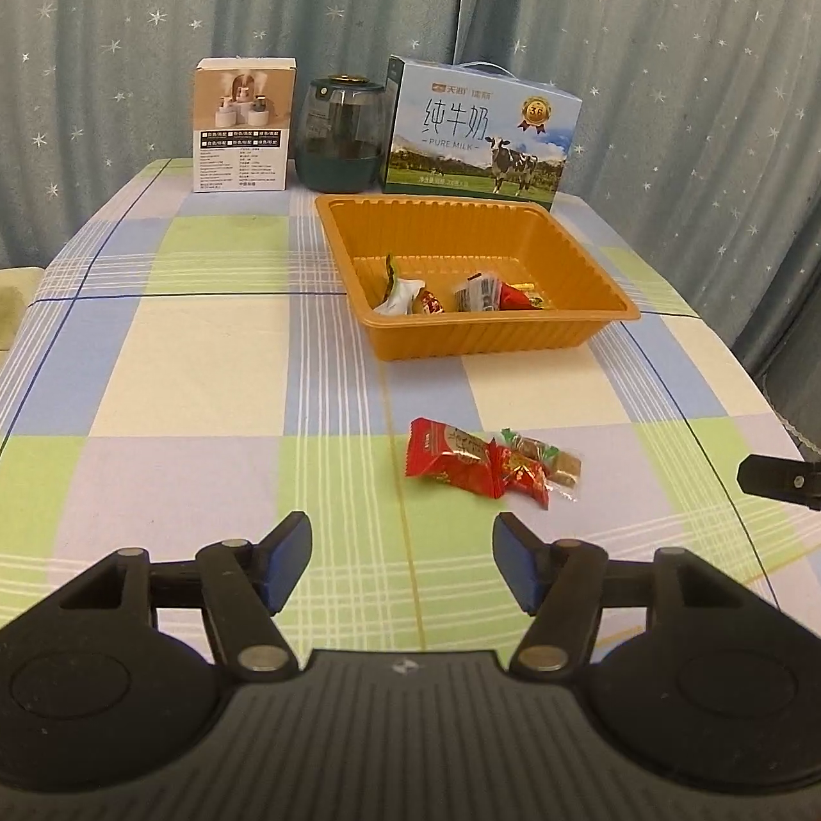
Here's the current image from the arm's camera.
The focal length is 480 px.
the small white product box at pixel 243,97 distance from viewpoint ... 19.5 inches
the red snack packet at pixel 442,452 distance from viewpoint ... 11.6 inches
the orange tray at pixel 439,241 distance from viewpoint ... 19.9 inches
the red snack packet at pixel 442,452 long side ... 2.4 inches
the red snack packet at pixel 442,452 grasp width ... 1.4 inches
